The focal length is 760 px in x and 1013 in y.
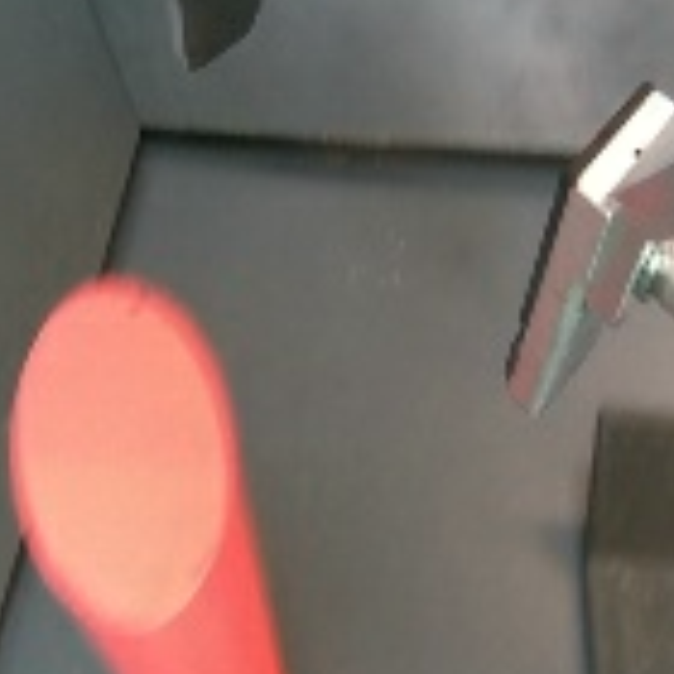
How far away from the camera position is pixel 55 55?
1.119 feet

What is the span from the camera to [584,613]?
266 millimetres

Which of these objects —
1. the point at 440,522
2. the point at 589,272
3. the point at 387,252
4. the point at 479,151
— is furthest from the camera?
the point at 479,151

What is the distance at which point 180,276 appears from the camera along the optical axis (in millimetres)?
339

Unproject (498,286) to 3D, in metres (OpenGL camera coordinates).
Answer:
(0.070, 0.017, -0.331)

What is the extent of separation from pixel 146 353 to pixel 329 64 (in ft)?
0.802

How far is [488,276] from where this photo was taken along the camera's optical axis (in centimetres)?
33.3

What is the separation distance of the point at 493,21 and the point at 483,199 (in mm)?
61

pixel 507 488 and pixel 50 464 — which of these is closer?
pixel 50 464

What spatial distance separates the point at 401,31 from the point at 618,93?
10.1 cm

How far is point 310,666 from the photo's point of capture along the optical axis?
0.858 feet

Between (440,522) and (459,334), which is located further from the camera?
(459,334)

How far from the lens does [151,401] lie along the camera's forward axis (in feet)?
0.435

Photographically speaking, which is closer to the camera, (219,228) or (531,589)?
(531,589)

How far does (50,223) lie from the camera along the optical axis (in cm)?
31.9

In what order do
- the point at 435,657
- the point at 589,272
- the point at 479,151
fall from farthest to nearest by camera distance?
the point at 479,151, the point at 435,657, the point at 589,272

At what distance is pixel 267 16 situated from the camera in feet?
1.177

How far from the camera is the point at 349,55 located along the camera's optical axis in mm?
357

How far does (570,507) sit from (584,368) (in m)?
0.049

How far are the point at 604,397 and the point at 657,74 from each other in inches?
4.69

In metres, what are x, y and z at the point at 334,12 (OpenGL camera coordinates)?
(-0.001, 0.115, -0.355)

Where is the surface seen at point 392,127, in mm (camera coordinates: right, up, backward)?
(26, 75, -359)
